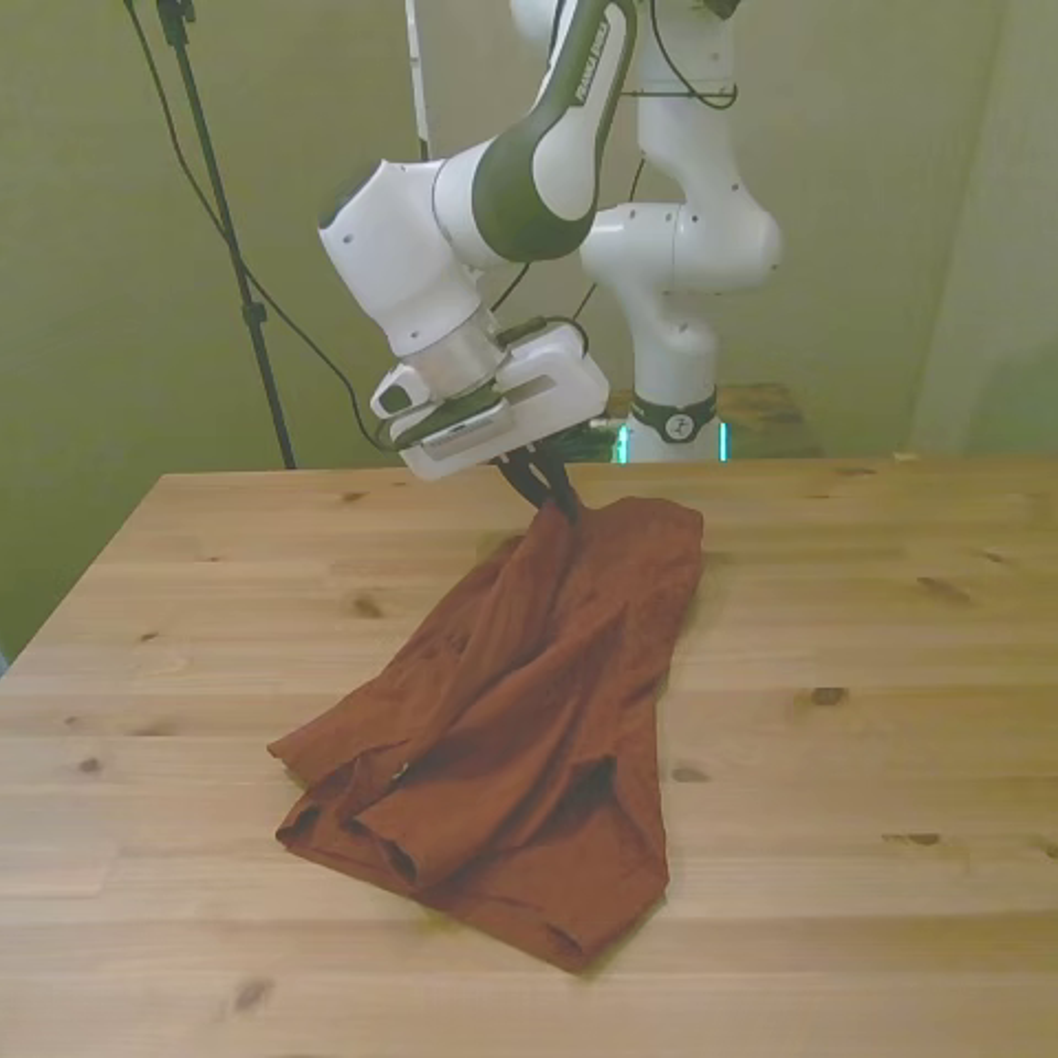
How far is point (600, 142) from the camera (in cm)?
66.7
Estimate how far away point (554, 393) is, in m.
0.725
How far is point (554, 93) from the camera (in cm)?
64.3
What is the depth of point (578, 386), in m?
0.716
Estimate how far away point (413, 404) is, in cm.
74.0
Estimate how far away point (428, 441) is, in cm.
78.3
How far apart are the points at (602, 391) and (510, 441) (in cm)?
9.5
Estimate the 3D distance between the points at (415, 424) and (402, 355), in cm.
7.5
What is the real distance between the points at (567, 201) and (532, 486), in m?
0.261
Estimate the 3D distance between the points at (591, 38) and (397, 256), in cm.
22.5
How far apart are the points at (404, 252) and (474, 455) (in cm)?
19.5
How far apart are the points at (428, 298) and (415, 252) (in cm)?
3.6
